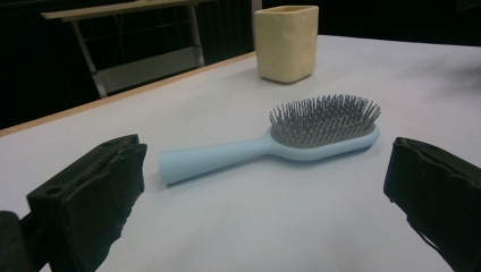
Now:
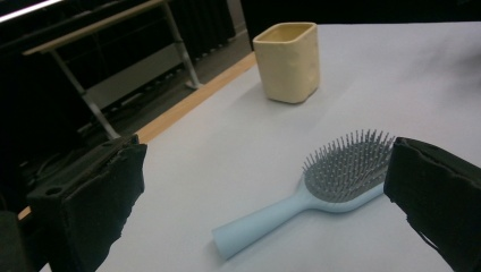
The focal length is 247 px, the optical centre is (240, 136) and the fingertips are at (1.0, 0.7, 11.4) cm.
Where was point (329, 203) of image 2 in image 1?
[289, 148]
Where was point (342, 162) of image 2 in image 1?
[314, 113]
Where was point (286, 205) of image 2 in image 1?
[244, 146]
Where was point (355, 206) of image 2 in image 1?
[318, 157]
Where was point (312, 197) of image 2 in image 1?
[273, 142]
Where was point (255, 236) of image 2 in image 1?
[203, 167]
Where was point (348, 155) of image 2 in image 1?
[323, 109]
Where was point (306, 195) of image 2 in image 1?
[268, 140]
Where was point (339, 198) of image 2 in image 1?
[301, 144]
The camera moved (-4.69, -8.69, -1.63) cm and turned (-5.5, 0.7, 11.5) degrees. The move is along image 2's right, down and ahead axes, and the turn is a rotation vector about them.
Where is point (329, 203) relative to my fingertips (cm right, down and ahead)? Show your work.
In image 1: (289, 148)
Lens distortion: small
With the camera's turn undone = (289, 148) rotated by (5.5, -0.7, -11.5) degrees = (285, 115)
Disparity in y = 115 - 203 = -88 px
Pixels from centre = 115 - 136 = -21 px
Depth = (focal length * move down - pixels from centre * move ahead) / disparity = (247 * (-8.69) - (-21) * (-1.63)) / (-88) = (-2146.43 - 34.23) / (-88) = -2180.66 / (-88) = 24.8 cm
Right of the camera = (x - centre x) * depth / focal length = (329 - 240) * 24.8 / 247 = 8.9 cm
Down from the camera = (y - centre y) * depth / focal length = (203 - 136) * 24.8 / 247 = 6.7 cm
Offset = (right, down, depth) - fingertips = (8.9, 6.7, 24.8) - (1.0, 0.7, 11.4) = (7.9, 6.0, 13.4) cm
Would closing now pinch that exact spot? no
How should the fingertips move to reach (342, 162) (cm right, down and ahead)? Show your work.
In image 1: (314, 113)
Lens distortion: small
With the camera's turn undone = (314, 113) rotated by (5.5, -0.7, -11.5) degrees = (303, 75)
Disparity in y = 75 - 162 = -87 px
Pixels from centre = 75 - 136 = -61 px
Depth = (focal length * move down - pixels from centre * move ahead) / disparity = (247 * (-8.69) - (-61) * (-1.63)) / (-87) = (-2146.43 - 99.43) / (-87) = -2245.86 / (-87) = 25.8 cm
Right of the camera = (x - centre x) * depth / focal length = (342 - 240) * 25.8 / 247 = 10.7 cm
Down from the camera = (y - centre y) * depth / focal length = (162 - 136) * 25.8 / 247 = 2.7 cm
Offset = (right, down, depth) - fingertips = (10.7, 2.7, 25.8) - (1.0, 0.7, 11.4) = (9.7, 2.0, 14.4) cm
Would closing now pinch that exact spot? no
